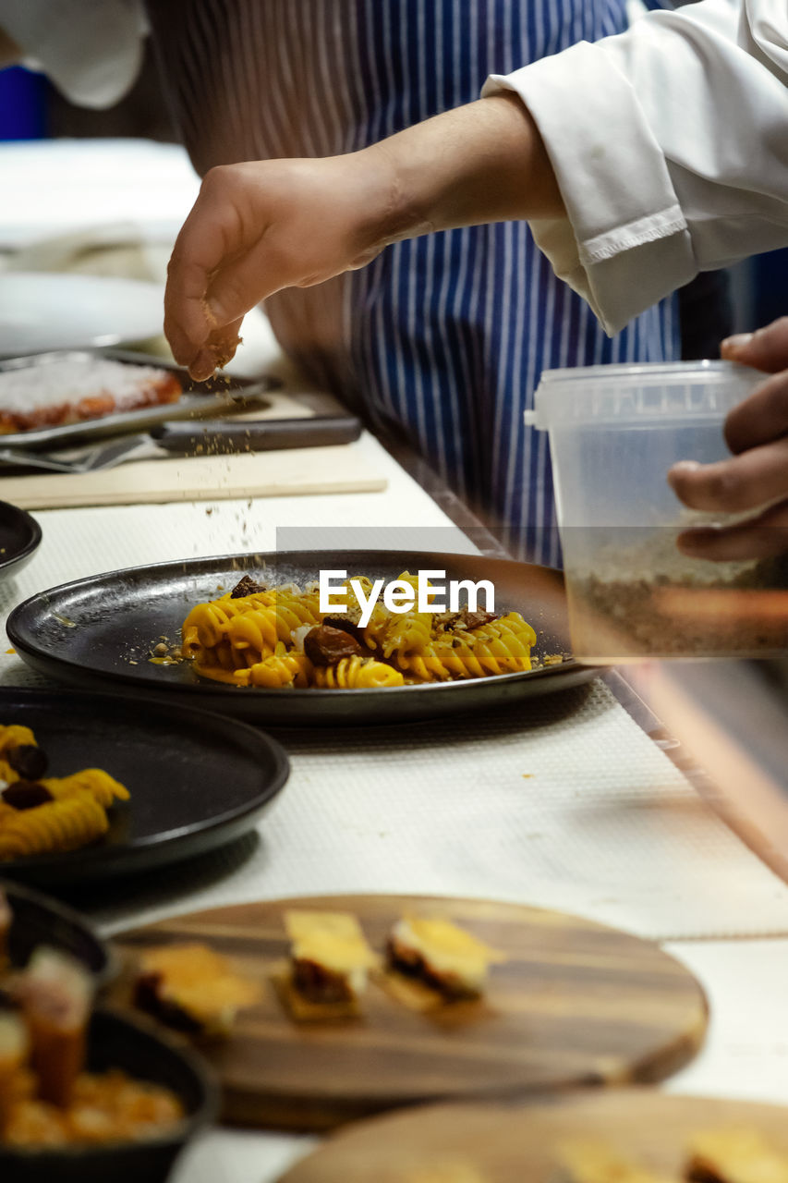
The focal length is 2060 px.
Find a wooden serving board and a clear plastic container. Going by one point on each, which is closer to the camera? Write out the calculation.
Wooden serving board: at (445, 1047), depth ≈ 83.2 cm
Clear plastic container: at (646, 512), depth ≈ 104.9 cm
Comparison: 83.2 < 104.9
Closer to the camera: wooden serving board
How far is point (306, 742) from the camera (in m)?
1.102
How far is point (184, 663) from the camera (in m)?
1.172
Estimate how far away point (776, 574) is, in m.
1.029
